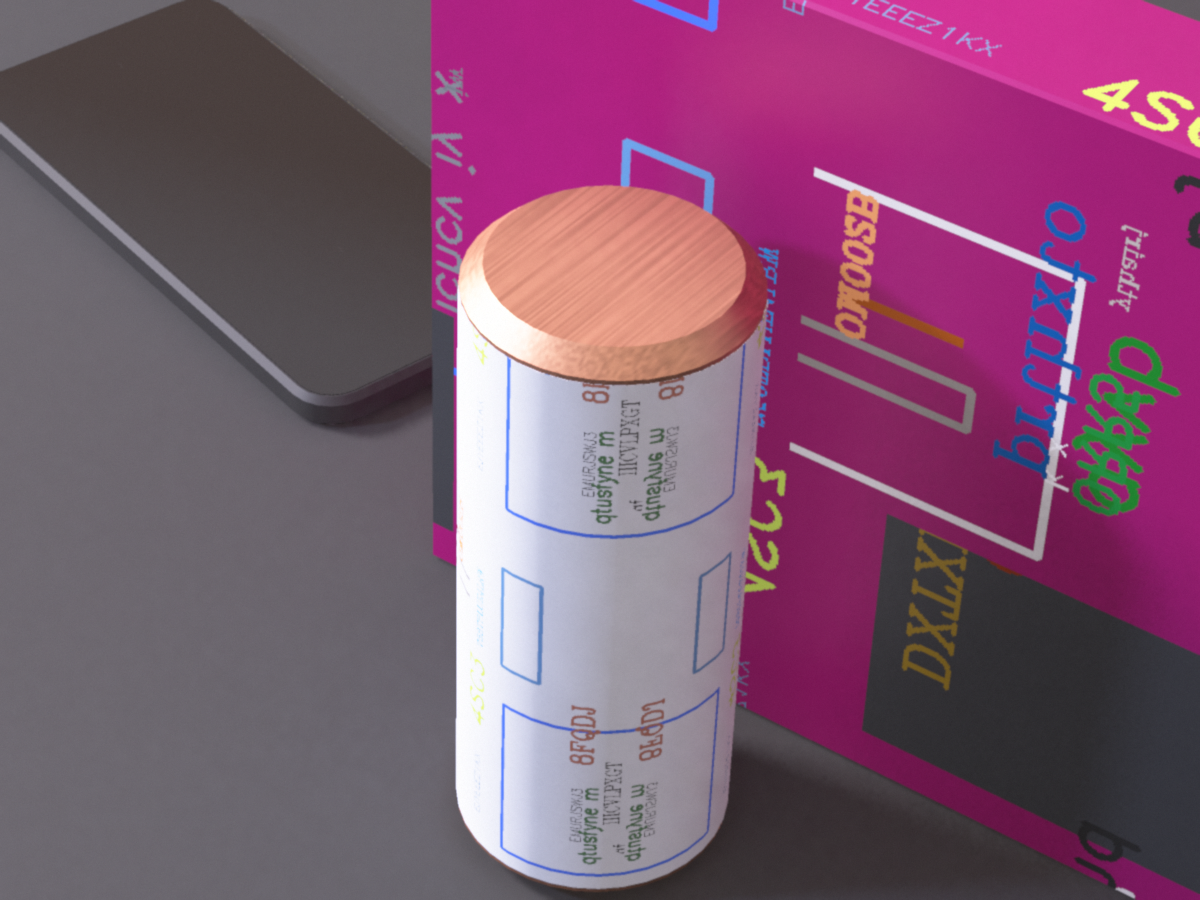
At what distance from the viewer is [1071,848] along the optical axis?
641mm

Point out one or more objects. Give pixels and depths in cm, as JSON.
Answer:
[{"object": "phone", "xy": [241, 199], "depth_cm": 78.7}]

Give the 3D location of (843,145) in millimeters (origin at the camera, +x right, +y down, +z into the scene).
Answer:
(42, -53, 576)

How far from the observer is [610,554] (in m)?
0.575

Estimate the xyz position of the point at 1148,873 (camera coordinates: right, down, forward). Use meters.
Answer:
(0.104, 0.081, 0.633)

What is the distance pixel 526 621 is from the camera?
23.24 inches

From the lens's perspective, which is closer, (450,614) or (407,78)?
(450,614)

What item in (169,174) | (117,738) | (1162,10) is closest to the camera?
(1162,10)

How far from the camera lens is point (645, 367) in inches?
21.65

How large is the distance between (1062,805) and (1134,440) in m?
0.093

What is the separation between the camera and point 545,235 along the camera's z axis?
57.2 centimetres

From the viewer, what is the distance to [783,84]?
57.7cm

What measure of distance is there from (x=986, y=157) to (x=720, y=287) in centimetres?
5.0

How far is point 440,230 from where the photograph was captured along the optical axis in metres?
0.649

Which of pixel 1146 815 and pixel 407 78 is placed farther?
pixel 407 78

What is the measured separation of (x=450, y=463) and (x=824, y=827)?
10.9cm

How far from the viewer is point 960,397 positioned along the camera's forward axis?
0.593 m

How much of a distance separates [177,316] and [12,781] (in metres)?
0.149
